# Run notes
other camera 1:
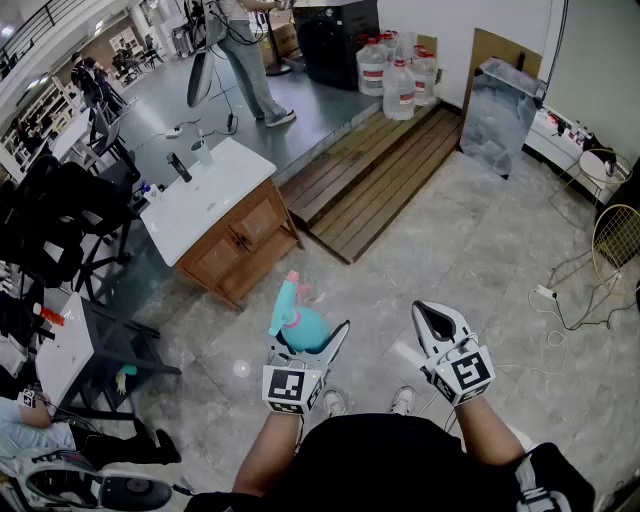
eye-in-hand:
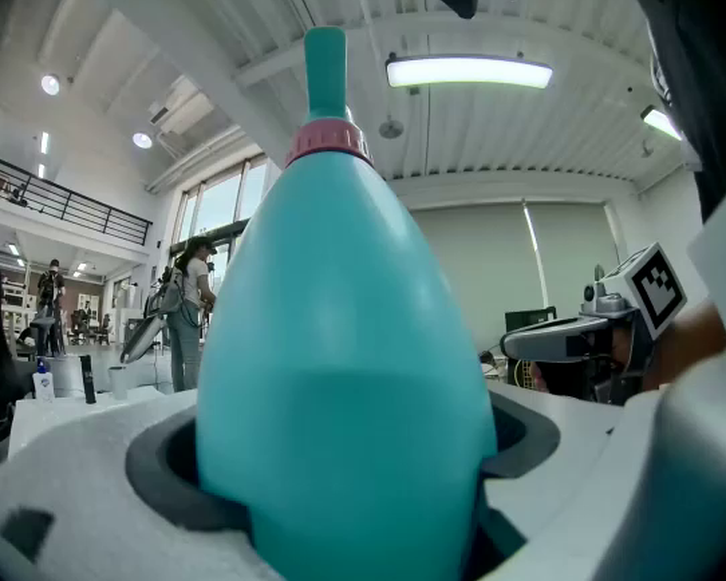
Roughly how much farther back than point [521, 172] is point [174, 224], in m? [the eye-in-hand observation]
approximately 1.91m

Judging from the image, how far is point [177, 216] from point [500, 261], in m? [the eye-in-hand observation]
approximately 7.35m

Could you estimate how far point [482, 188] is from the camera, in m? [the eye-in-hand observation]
approximately 2.30m

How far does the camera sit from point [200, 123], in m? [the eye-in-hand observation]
approximately 3.02m

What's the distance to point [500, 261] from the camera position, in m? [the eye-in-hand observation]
approximately 2.45m

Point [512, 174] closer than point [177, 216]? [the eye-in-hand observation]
yes

